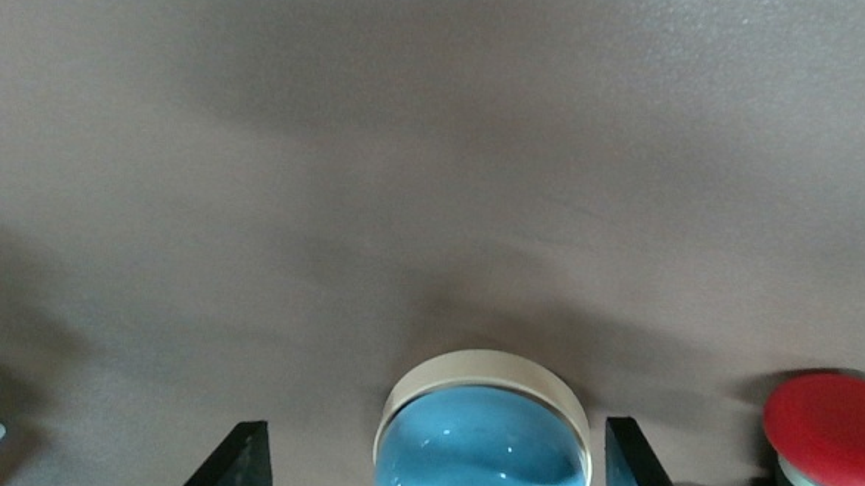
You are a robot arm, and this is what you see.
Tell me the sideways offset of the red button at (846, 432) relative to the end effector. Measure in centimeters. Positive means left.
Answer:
-9.6
